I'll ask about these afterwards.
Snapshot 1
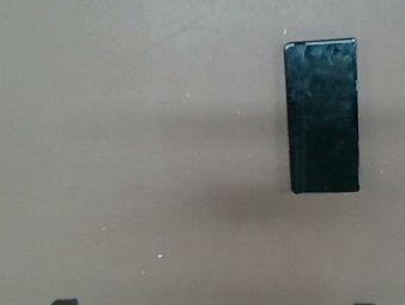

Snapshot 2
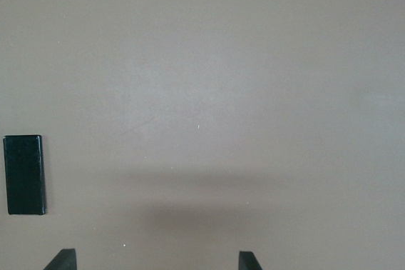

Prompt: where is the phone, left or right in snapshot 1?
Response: right

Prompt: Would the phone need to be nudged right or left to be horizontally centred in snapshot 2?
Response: right

